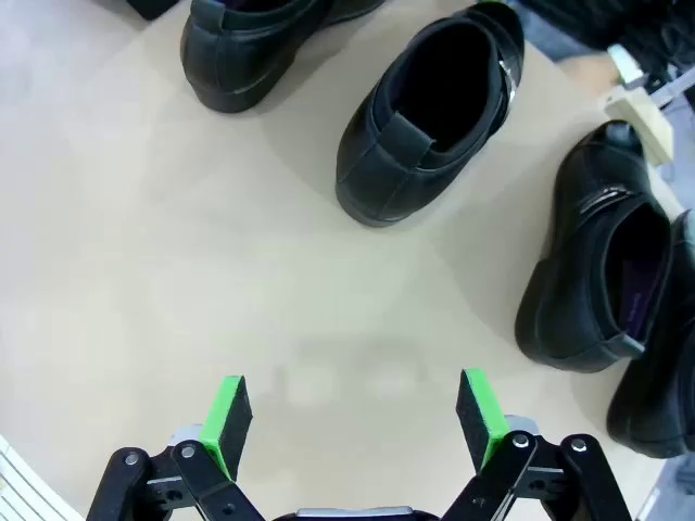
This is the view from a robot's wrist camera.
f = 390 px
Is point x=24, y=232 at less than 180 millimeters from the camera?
no
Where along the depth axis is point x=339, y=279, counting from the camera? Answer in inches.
10.5 inches
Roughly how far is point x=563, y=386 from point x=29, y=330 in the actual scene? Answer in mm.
422 millimeters
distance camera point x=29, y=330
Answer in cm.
22.2 centimeters
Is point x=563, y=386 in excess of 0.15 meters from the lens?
yes
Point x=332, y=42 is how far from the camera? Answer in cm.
29.6 centimeters
